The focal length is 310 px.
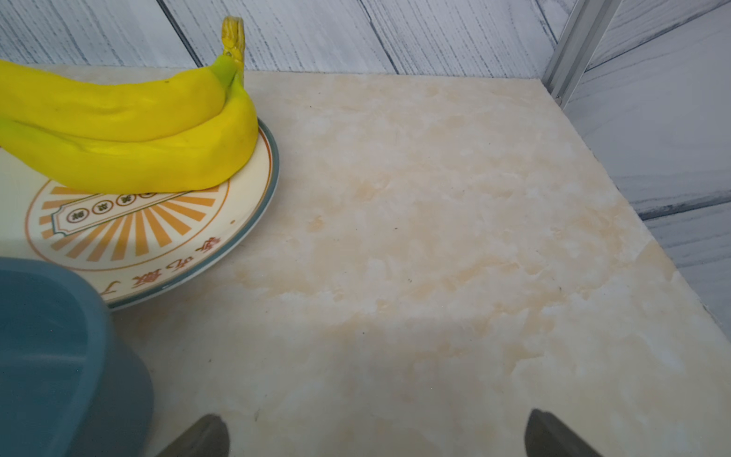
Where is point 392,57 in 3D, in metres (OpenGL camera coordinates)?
(0.032, 0.186, -0.374)

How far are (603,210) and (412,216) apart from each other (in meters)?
0.163

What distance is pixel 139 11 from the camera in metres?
0.333

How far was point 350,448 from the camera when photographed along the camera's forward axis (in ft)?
0.478

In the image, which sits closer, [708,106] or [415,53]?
[708,106]

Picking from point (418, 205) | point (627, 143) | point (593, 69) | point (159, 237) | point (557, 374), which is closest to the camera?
point (557, 374)

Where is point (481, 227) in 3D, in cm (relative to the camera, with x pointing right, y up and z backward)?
(8.9, 0.0, -23.5)

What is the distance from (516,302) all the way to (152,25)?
42.3cm

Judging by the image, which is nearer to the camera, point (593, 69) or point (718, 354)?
point (718, 354)

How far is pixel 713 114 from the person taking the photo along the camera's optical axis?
25.3 centimetres

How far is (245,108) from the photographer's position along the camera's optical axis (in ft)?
0.710

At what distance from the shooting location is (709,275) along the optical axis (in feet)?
0.789

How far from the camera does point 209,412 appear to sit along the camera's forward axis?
15.1 centimetres

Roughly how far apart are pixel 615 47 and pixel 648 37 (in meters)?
0.033

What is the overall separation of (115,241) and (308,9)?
28.2cm

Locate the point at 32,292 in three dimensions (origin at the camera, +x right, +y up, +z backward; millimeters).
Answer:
(-139, -25, -137)

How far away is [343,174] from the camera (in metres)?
0.260

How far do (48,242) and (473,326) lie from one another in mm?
261

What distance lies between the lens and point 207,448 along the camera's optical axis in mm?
81

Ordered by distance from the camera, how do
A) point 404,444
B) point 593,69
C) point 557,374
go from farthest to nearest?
1. point 593,69
2. point 557,374
3. point 404,444

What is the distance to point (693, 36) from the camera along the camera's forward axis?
272 mm

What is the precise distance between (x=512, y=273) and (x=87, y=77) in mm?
442

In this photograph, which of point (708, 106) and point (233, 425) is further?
point (708, 106)
